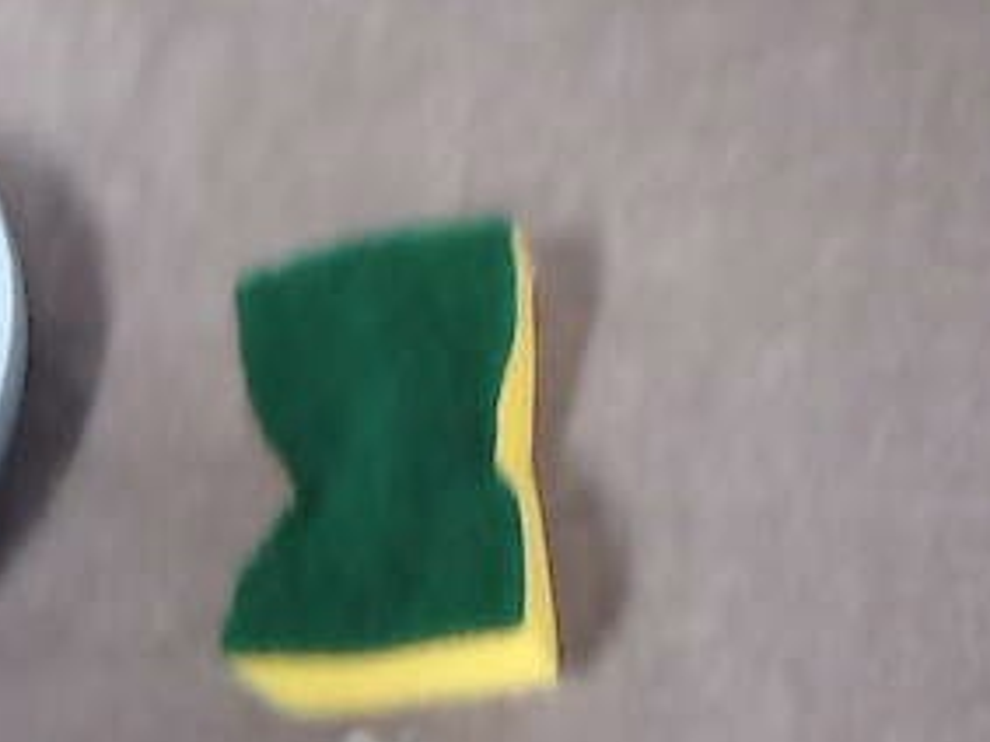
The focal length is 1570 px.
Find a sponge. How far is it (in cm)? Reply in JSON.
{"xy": [390, 593], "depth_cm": 31.0}
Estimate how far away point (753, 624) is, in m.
0.31
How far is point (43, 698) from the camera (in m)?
0.38
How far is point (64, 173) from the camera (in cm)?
44.6
